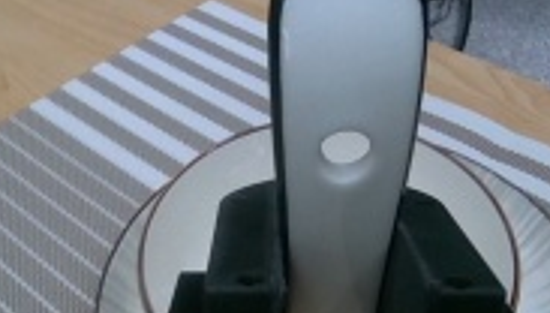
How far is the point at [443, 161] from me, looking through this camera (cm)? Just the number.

22.4

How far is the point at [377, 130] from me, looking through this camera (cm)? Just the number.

8.5

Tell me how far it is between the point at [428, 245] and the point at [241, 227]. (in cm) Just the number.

2.5

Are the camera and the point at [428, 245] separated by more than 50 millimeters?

yes

